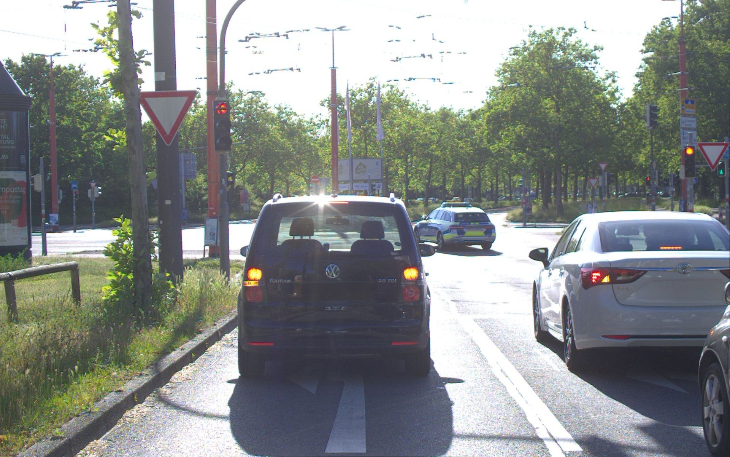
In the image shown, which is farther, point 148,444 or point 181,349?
point 181,349

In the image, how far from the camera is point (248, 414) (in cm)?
973

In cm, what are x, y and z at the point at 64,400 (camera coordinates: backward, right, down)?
(-851, -195, 115)

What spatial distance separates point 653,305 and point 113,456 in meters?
5.20

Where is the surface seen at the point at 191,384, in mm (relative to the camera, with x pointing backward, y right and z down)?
(-11355, -1493, 1385)

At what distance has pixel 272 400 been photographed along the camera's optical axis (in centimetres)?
1054

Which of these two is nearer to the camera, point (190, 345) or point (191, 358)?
point (191, 358)

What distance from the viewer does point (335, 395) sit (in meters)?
10.6

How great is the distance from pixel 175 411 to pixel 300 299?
171 centimetres

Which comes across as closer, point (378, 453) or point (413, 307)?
point (378, 453)

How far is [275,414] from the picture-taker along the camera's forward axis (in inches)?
382

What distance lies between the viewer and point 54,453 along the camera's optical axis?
7448mm

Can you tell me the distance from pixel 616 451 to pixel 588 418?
1.27 metres

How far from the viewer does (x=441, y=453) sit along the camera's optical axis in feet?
26.8

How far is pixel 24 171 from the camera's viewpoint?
33.2 metres

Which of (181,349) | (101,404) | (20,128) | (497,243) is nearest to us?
(101,404)

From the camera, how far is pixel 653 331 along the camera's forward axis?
1115cm

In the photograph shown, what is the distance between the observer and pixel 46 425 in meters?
8.05

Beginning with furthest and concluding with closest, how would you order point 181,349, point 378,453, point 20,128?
point 20,128 > point 181,349 > point 378,453

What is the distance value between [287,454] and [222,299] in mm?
9123

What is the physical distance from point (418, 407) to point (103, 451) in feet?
9.26

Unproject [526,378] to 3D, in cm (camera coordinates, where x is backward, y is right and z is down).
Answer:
(-1154, 146, 136)

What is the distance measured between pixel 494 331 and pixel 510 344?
1.48 meters
